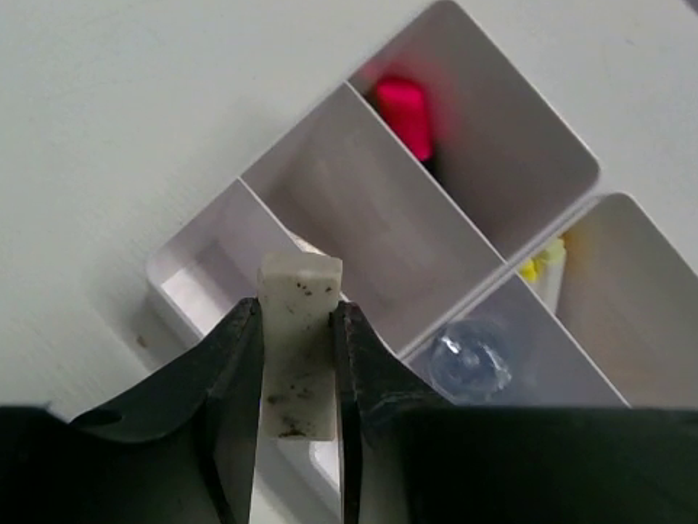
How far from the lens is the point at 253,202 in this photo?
21.8cm

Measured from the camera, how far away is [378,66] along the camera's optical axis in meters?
0.23

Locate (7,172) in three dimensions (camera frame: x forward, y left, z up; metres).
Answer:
(0.272, 0.170, 0.045)

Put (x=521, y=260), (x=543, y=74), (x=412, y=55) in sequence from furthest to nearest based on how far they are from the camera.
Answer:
(x=543, y=74), (x=412, y=55), (x=521, y=260)

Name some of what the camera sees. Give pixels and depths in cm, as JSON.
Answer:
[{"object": "divided tray", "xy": [520, 141], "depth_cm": 23.6}, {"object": "pink highlighter", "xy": [408, 115], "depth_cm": 25.4}, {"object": "speckled white eraser", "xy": [299, 283], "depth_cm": 13.5}]

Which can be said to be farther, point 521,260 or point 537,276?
point 537,276

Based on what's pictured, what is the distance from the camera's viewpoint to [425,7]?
0.21 metres

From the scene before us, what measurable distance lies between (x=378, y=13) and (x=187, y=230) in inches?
8.81

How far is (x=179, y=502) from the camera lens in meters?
0.05

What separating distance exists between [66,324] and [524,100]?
228 mm

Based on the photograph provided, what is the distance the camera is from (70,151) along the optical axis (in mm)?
284

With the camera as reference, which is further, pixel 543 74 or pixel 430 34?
pixel 543 74

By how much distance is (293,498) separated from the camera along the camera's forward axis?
0.05 m

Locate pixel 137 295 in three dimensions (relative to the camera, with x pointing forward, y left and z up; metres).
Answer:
(0.280, 0.106, -0.017)

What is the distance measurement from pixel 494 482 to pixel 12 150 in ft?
1.01

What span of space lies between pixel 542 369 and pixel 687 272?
2.62 inches

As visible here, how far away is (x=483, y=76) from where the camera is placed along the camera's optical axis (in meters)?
0.23

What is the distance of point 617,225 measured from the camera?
231 millimetres
